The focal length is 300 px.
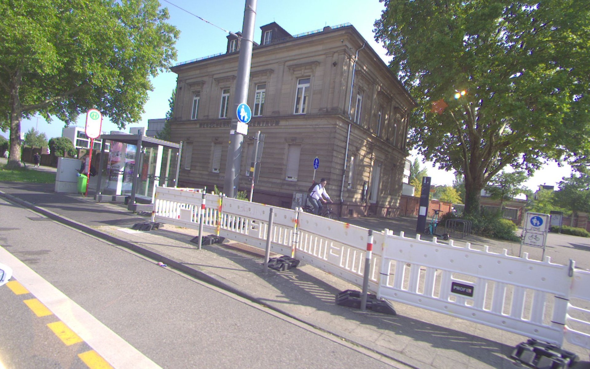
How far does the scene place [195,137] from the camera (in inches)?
925

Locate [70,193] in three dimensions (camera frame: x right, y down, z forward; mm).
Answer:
(-9957, 41, 13352)

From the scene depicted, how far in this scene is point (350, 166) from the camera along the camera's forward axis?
18.2 meters

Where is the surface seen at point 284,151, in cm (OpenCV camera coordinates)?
(-74, -238, 1831)

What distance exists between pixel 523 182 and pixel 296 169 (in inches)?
1089

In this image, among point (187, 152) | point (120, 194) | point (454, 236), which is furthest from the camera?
point (187, 152)

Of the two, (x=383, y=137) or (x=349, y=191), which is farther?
(x=383, y=137)

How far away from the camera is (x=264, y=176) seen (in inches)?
753

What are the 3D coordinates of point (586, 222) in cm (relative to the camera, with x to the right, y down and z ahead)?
(4062, 397, 4249)

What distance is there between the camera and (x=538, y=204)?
2001 inches

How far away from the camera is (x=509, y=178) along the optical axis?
31.8 meters

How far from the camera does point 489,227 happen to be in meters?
20.7

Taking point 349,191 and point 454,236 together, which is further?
point 349,191

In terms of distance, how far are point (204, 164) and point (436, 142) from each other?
830 inches

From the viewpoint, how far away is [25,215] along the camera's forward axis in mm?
8768

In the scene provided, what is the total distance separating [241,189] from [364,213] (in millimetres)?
8381

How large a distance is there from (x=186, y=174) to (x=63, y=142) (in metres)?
30.2

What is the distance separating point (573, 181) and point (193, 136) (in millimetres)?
44379

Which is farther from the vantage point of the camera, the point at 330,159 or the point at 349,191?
the point at 349,191

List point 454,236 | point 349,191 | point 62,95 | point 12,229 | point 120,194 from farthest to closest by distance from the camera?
point 62,95, point 349,191, point 454,236, point 120,194, point 12,229

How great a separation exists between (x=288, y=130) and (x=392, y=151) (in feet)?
32.1

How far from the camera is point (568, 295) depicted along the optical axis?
11.6 feet

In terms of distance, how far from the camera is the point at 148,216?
9670mm
